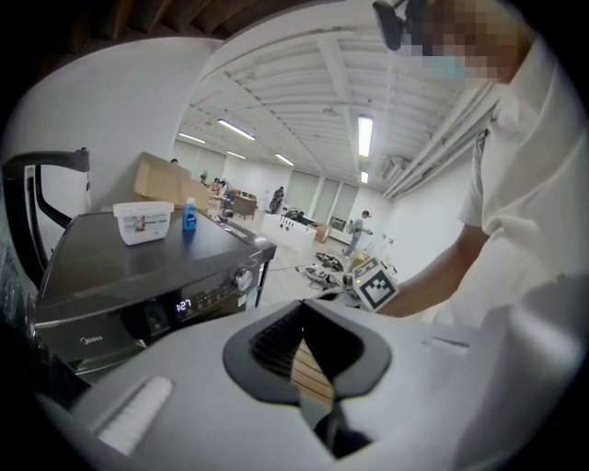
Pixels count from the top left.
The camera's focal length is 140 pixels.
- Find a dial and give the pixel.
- (244,280)
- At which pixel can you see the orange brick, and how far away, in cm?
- I don't see an orange brick.
